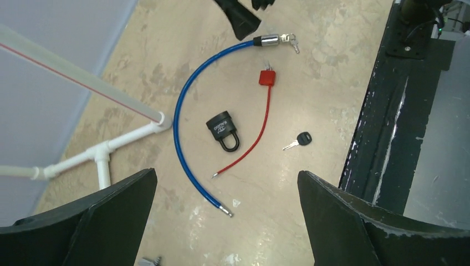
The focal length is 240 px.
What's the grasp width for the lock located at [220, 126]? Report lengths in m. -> 0.051m
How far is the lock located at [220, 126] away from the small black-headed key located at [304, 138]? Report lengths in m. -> 0.181m
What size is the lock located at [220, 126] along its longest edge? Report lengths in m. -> 0.089m
